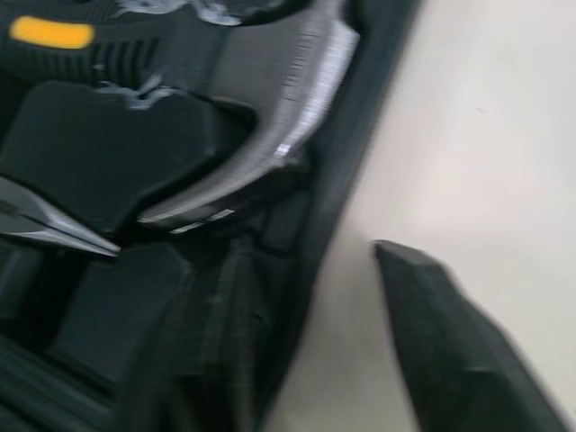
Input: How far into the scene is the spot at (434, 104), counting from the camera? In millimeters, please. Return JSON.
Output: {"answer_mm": 119}
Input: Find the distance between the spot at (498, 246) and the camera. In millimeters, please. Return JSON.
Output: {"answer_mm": 104}
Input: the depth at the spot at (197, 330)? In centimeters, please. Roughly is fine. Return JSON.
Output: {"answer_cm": 6}
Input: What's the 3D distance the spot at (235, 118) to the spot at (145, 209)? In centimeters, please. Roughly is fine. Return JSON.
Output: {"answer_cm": 4}
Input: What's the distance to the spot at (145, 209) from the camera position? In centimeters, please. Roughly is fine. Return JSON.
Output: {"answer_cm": 10}
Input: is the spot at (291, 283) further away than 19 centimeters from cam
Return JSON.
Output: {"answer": false}
